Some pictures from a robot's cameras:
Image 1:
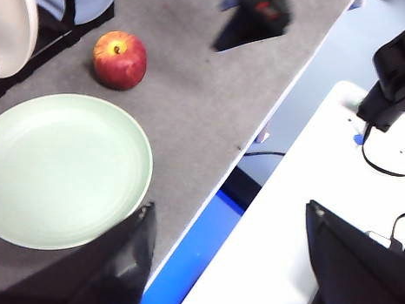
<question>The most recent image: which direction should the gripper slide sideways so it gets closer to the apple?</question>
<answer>Left</answer>
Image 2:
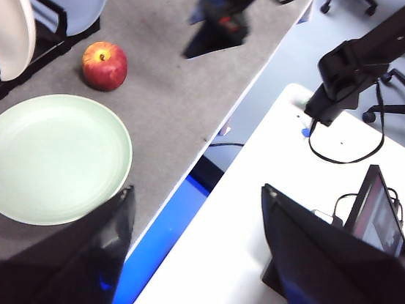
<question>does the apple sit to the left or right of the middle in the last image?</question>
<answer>Left</answer>
